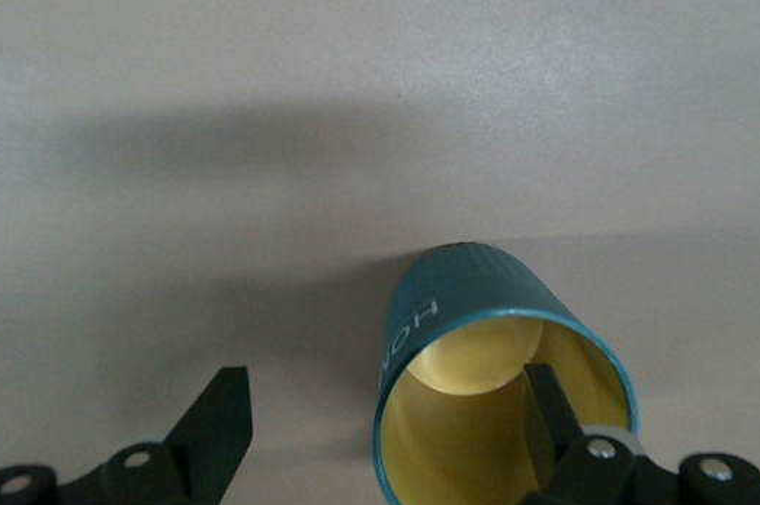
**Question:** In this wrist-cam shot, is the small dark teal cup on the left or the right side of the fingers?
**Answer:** Right

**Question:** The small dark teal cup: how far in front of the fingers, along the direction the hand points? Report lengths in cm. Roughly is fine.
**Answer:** Approximately 1 centimeter

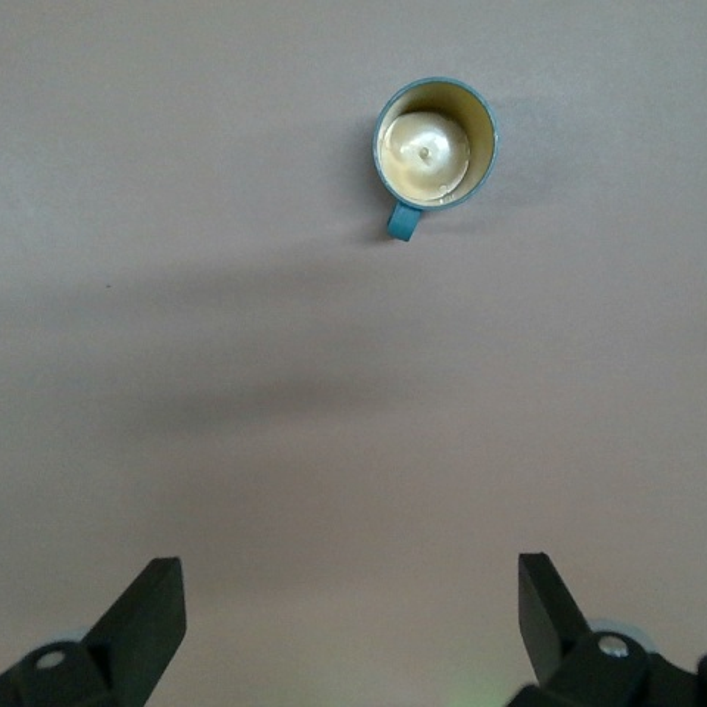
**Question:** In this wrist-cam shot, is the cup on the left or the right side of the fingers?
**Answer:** Right

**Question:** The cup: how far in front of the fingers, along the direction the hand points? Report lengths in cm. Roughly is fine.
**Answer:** Approximately 32 centimeters

